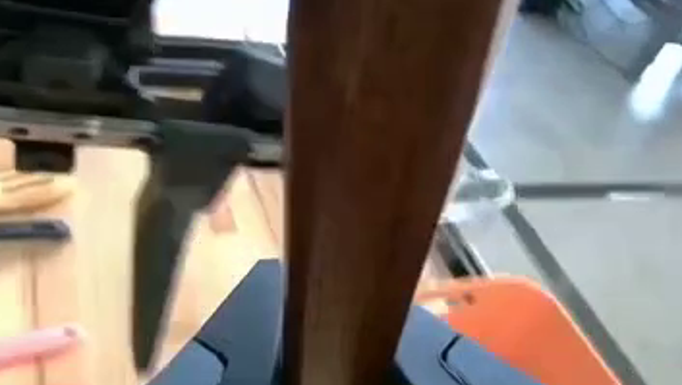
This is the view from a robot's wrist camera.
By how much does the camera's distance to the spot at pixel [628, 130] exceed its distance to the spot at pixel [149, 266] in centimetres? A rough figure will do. 272
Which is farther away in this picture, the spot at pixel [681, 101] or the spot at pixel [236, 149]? spot at pixel [681, 101]
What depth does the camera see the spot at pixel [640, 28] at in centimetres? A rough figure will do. 351
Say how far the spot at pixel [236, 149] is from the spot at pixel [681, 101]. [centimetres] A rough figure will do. 355
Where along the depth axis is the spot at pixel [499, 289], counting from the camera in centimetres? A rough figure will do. 47
